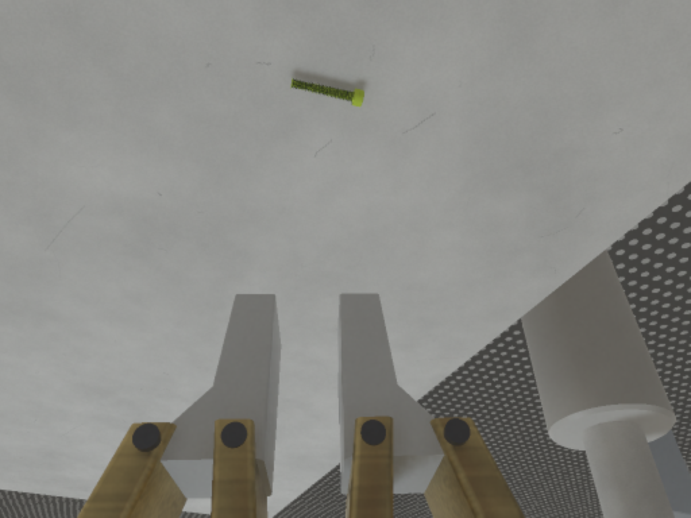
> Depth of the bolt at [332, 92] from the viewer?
18.4 centimeters
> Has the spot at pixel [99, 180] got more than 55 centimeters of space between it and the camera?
no
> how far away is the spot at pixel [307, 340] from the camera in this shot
32.8 centimeters
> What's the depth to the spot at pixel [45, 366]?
36.6 centimeters
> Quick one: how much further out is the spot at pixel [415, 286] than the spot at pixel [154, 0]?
11.6 centimeters
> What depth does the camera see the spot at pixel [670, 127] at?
19.7 centimeters
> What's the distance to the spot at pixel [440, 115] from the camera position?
19.5 centimeters
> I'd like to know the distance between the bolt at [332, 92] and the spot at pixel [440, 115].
4.4 centimeters
